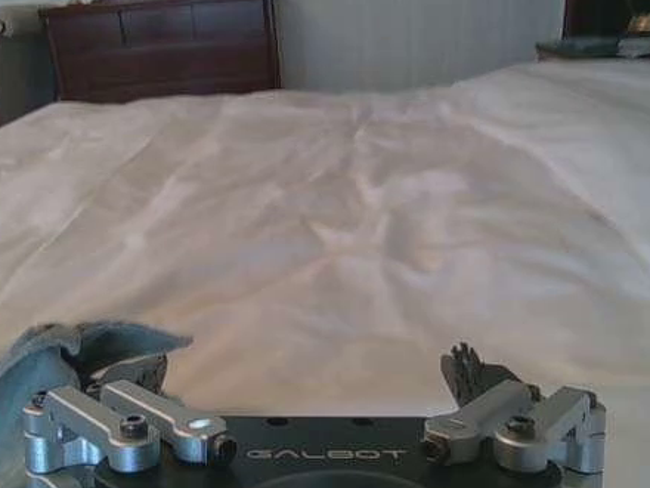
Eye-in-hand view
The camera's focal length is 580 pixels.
> From the camera, how far is the surface at x=446, y=231?
[1] 3.1 ft
[2] 2.0 ft
2
> From the camera, how far is the surface at x=271, y=25?
[1] 9.2 ft
[2] 18.4 ft
1
> From the camera, how far is the surface at x=247, y=59?
[1] 9.4 ft
[2] 5.1 ft
1
> From the camera, how far is the surface at x=254, y=22?
[1] 9.2 ft
[2] 1.9 ft
[3] 4.2 ft
[4] 0.9 ft
1
> From the camera, how far is the surface at x=152, y=218?
[1] 2.2 ft
[2] 1.2 ft
[3] 4.2 ft
[4] 8.0 ft
1
